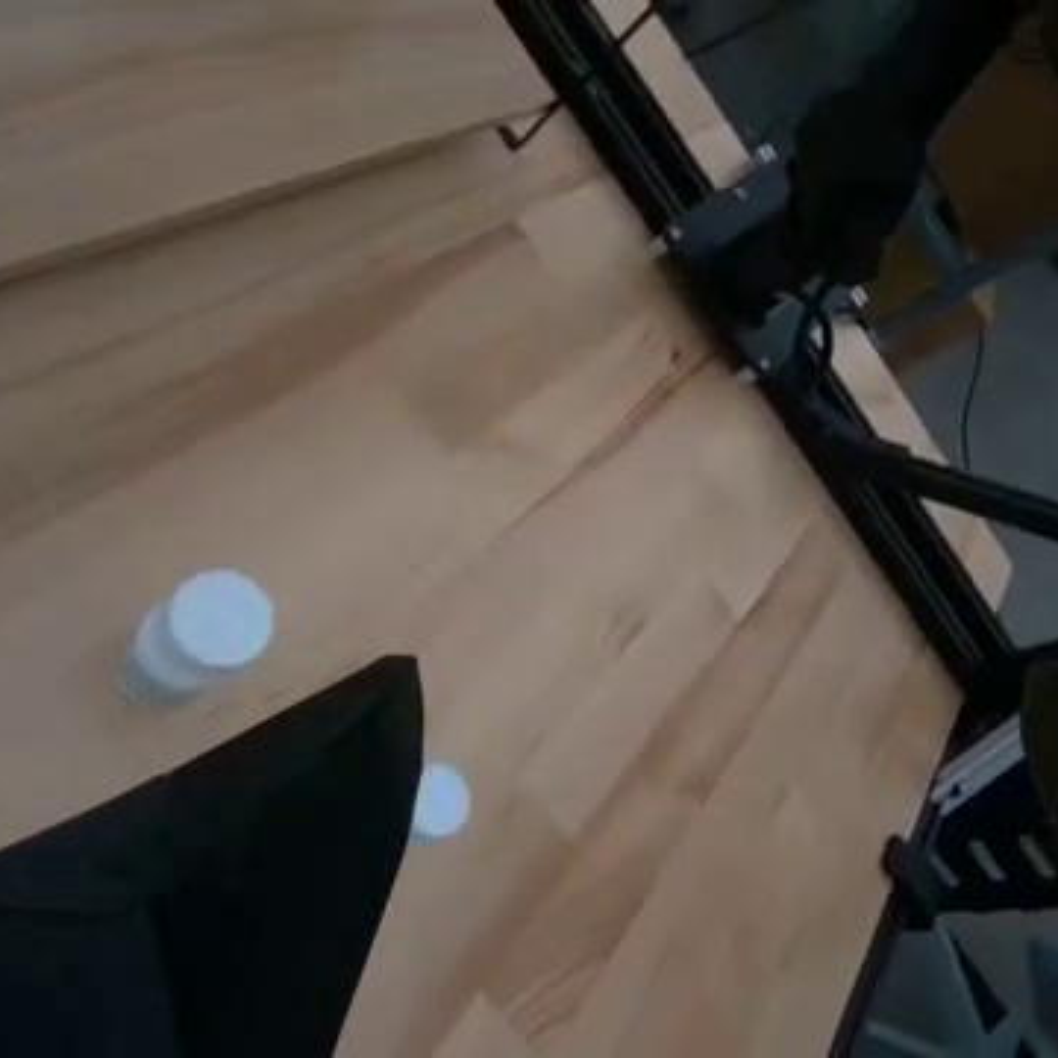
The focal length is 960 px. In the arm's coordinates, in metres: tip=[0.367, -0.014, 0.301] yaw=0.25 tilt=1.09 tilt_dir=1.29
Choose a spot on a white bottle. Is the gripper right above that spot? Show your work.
White bottle: at (204, 636)
Spot straight below the gripper: (12, 945)
Offset right in the picture: about 0.012 m
Offset up in the picture: about 0.088 m
Picture right, in the arm's axes = (cos(yaw), sin(yaw)) = (cos(0.25), sin(0.25)) = (0.969, 0.247)
Picture up, in the arm's axes = (-sin(yaw), cos(yaw)) = (-0.247, 0.969)
Move = offset right * picture right + offset up * picture up = 0.012 * (0.969, 0.247) + 0.088 * (-0.247, 0.969) = (-0.010, 0.088) m
New position = tip + move = (0.367, -0.014) + (-0.010, 0.088) = (0.357, 0.074) m
Length of the move = sqrt((-0.010)^2 + 0.088^2) = 0.089 m
Lined up (within 0.02 m)? 0.089 >= 0.02, so no
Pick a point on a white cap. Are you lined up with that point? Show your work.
White cap: at (445, 803)
Spot straight below the gripper: (12, 945)
Offset right in the picture: about 0.110 m
Offset up in the picture: about 0.052 m
Picture right, in the arm's axes = (cos(yaw), sin(yaw)) = (cos(0.25), sin(0.25)) = (0.969, 0.247)
Picture up, in the arm's axes = (-sin(yaw), cos(yaw)) = (-0.247, 0.969)
Move = offset right * picture right + offset up * picture up = 0.110 * (0.969, 0.247) + 0.052 * (-0.247, 0.969) = (0.094, 0.078) m
New position = tip + move = (0.367, -0.014) + (0.094, 0.078) = (0.461, 0.064) m
Length of the move = sqrt(0.094^2 + 0.078^2) = 0.122 m
Lined up (within 0.02 m)? 0.122 >= 0.02, so no
